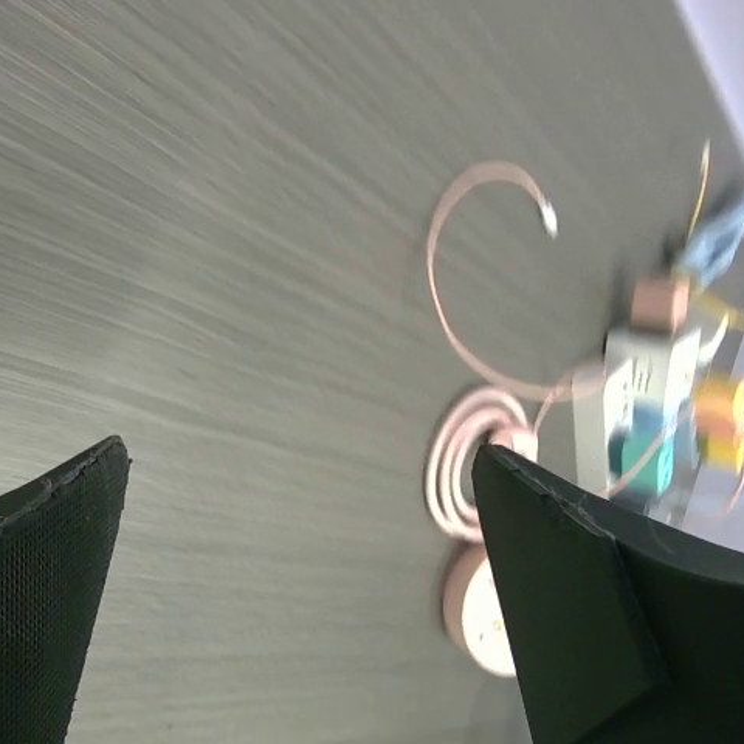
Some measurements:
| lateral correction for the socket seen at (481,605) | right |
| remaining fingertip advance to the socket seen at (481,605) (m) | 0.08 |
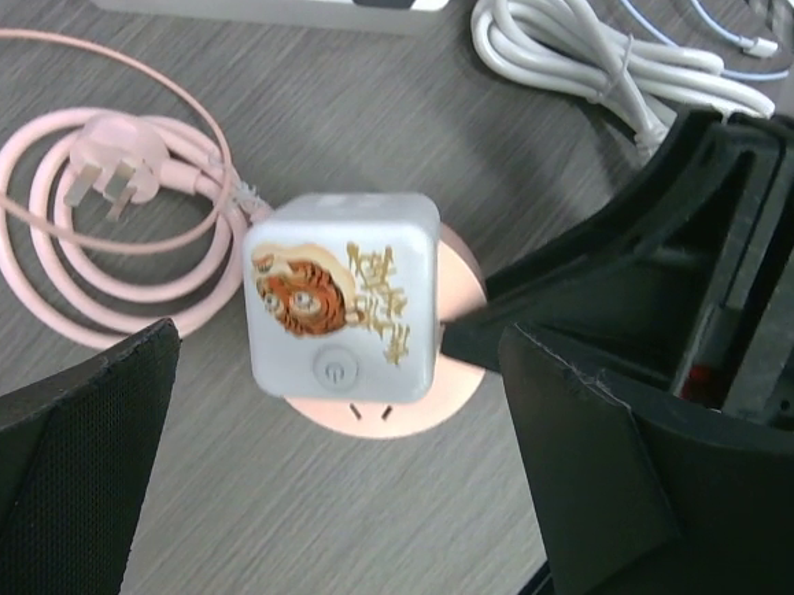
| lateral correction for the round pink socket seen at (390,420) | right |
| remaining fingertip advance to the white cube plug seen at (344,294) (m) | 0.01 |
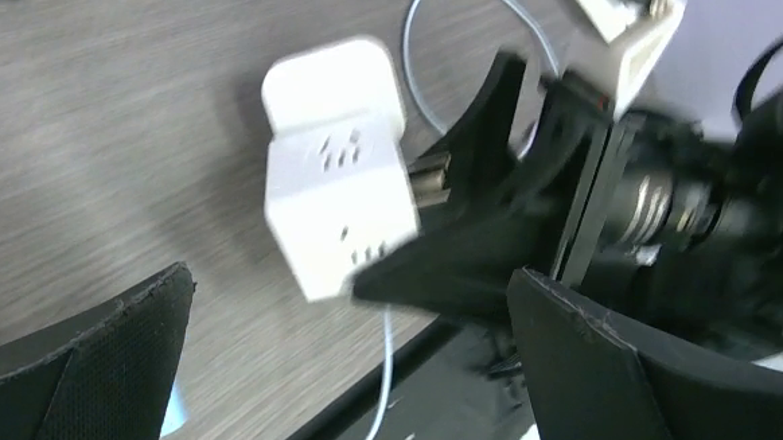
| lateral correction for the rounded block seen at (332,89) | left |
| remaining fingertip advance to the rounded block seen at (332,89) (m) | 0.13 |
